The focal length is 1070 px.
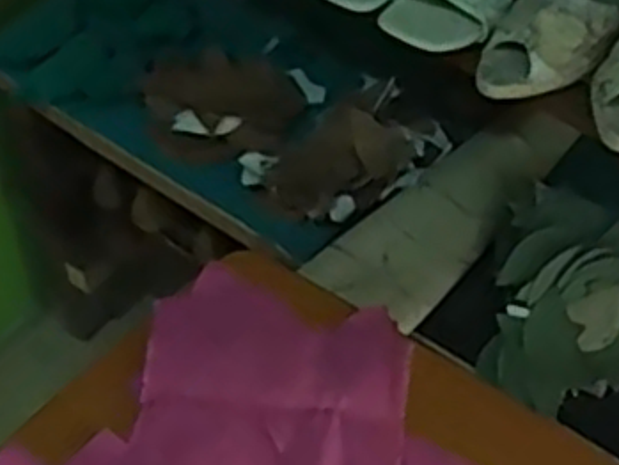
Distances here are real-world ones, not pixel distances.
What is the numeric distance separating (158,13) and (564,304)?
61.8cm

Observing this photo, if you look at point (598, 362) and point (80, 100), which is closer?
point (598, 362)

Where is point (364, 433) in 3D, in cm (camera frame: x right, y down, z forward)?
(4.4, 16.3, 85.8)

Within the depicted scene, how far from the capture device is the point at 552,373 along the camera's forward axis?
1005mm

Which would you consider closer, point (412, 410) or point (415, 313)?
point (412, 410)

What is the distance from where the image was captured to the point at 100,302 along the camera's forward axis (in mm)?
1623

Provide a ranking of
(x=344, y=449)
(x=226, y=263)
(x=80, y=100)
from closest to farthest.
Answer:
(x=344, y=449)
(x=226, y=263)
(x=80, y=100)

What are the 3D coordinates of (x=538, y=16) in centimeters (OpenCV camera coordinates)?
(19.4, -18.2, 90.1)

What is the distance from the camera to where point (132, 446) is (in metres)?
0.845

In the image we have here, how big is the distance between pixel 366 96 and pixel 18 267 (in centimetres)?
63.0

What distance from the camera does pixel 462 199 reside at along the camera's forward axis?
1064 millimetres

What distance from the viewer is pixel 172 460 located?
2.752 feet

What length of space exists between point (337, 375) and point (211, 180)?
0.360 m

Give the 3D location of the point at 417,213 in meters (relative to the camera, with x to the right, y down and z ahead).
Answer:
(0.108, -0.019, 1.065)

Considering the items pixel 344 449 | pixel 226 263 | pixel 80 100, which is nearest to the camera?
pixel 344 449

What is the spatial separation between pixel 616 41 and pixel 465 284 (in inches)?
11.33

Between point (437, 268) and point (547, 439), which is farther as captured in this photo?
point (437, 268)

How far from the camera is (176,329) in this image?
905 mm

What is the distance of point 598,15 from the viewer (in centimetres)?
90.3

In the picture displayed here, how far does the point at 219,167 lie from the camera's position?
118.2 cm

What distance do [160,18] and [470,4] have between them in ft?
1.599

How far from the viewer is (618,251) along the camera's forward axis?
104.1 centimetres

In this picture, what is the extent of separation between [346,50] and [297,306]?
18.63 inches
